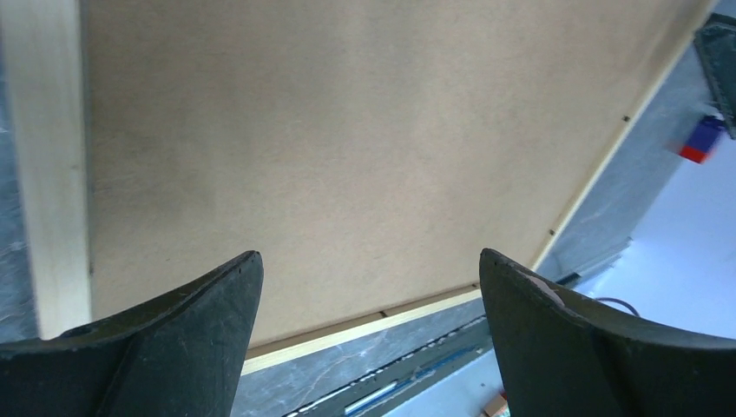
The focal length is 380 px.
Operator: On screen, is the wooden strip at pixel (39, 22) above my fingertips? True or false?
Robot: True.
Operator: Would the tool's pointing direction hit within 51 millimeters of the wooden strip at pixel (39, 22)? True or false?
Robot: False.
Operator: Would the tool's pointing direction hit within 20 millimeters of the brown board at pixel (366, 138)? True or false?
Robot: True.
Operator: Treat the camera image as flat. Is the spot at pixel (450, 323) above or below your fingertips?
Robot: Below.
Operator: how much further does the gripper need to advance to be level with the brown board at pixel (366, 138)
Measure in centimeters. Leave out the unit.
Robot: 6.3
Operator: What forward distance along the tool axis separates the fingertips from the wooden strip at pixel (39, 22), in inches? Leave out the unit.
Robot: 0.7
